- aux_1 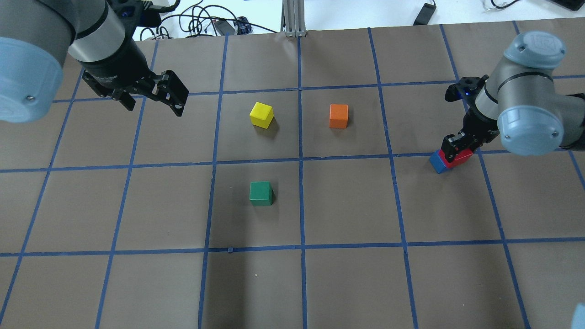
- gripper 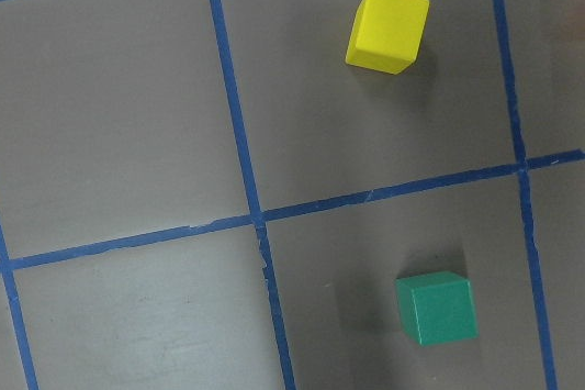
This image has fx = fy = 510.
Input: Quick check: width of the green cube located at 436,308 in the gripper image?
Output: 6.2 cm
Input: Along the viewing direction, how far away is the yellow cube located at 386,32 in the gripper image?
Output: 39.9 cm
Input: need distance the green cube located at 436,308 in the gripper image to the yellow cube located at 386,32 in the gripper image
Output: 22.6 cm
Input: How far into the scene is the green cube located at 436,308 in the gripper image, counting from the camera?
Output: 42.2 cm
